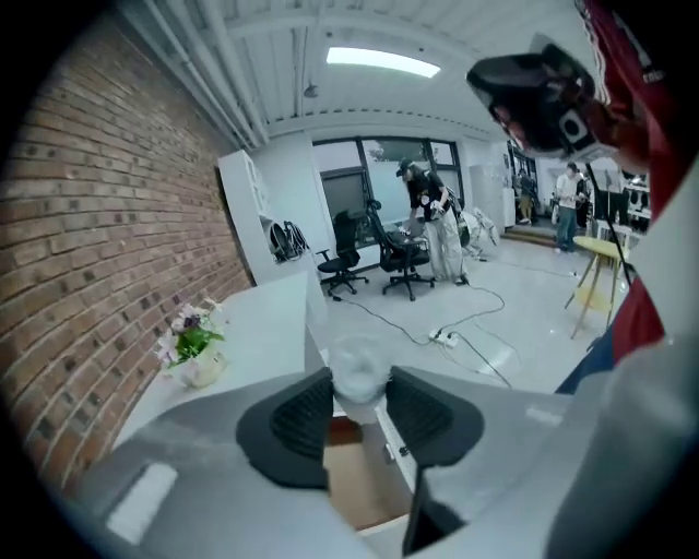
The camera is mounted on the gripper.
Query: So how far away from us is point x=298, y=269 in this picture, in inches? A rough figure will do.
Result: about 61 inches
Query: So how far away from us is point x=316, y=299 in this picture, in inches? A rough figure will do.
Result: about 68 inches
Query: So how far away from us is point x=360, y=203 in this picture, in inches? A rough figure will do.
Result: about 116 inches
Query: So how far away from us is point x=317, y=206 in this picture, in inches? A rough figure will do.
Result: about 97 inches
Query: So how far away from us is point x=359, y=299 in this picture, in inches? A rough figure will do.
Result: about 84 inches
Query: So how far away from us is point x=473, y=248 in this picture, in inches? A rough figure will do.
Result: about 103 inches
